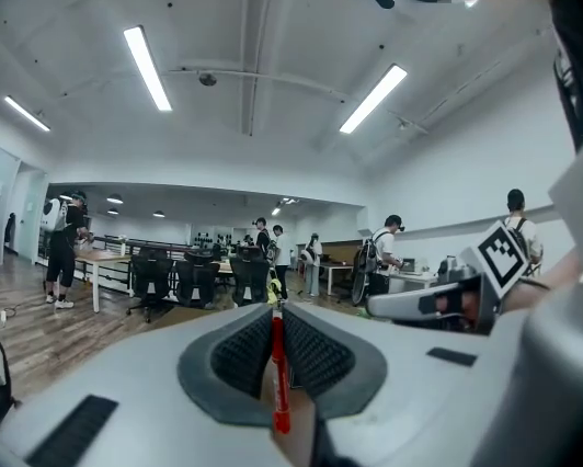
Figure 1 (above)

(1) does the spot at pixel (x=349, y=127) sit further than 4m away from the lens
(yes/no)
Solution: No
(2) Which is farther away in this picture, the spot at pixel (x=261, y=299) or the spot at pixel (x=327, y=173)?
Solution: The spot at pixel (x=327, y=173)
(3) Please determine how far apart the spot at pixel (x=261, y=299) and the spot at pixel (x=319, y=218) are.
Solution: 3.87m
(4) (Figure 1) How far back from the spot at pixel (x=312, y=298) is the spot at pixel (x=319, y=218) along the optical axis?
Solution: 1.64m
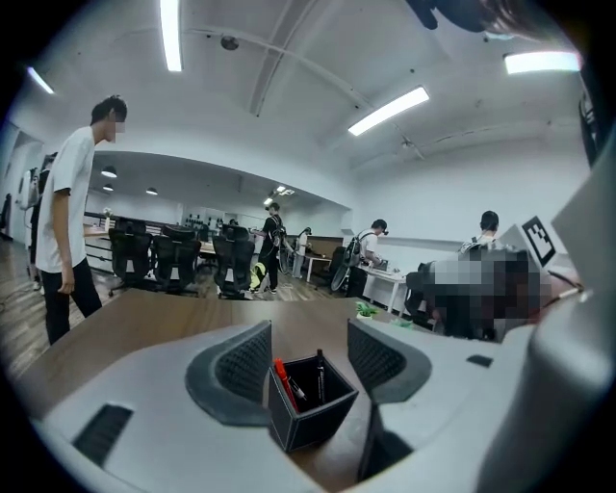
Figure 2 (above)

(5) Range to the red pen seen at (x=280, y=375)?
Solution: 0.15m
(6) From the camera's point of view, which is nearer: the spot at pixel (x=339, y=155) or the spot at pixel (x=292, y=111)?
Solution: The spot at pixel (x=292, y=111)
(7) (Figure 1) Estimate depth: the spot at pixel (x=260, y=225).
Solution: 3.47m
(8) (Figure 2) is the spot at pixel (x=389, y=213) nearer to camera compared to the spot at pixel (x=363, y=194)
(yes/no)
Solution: Yes
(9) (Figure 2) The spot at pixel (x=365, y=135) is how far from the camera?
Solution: 2.34m
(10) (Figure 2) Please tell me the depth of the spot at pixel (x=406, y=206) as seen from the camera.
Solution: 2.44m
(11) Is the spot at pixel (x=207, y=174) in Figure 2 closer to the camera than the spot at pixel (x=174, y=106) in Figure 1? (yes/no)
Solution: No
